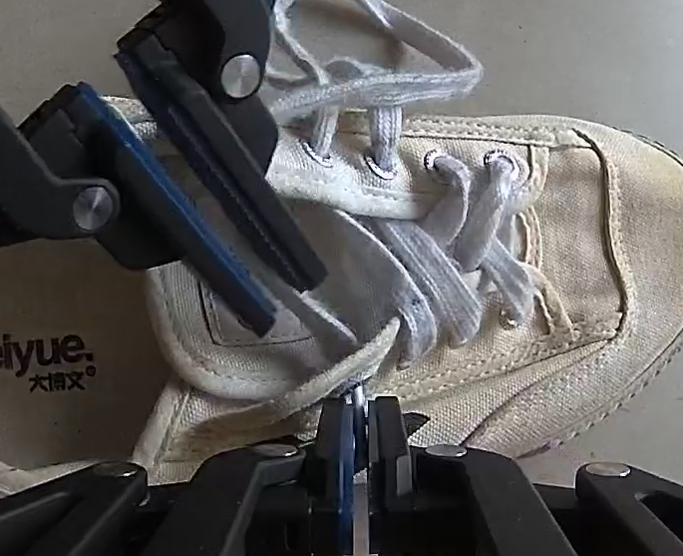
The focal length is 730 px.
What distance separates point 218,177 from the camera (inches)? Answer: 5.8 in.
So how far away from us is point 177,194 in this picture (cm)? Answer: 14.5 cm.
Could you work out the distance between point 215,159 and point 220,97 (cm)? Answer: 1.2 cm.
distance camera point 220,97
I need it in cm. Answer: 14.2 cm.
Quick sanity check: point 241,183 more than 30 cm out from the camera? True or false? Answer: False.
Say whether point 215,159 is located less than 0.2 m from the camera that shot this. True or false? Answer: True.
